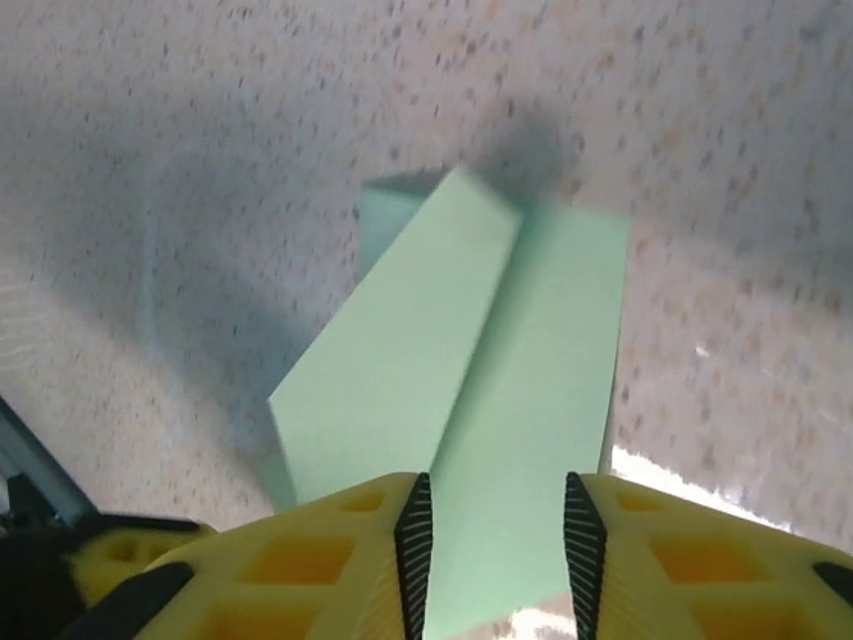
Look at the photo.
What direction, left or right, puts the gripper in line with the paper at column 360, row 410? Left.
Along the direction of approach, how far does the paper at column 360, row 410 lie ahead of the tips? [mm] Approximately 76 mm.
